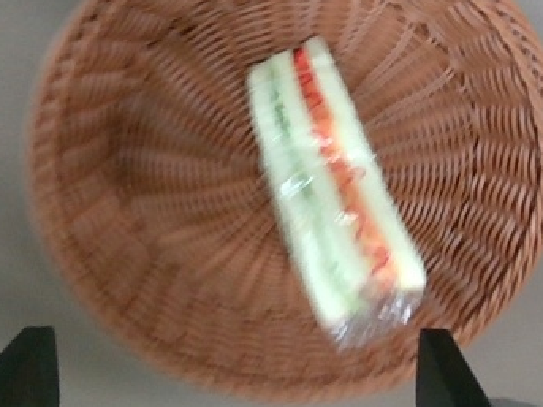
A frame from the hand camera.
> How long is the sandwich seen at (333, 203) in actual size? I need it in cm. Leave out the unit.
15.7
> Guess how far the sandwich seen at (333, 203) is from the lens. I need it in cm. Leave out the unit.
28.9
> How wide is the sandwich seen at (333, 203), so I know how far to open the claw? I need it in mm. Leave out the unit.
53
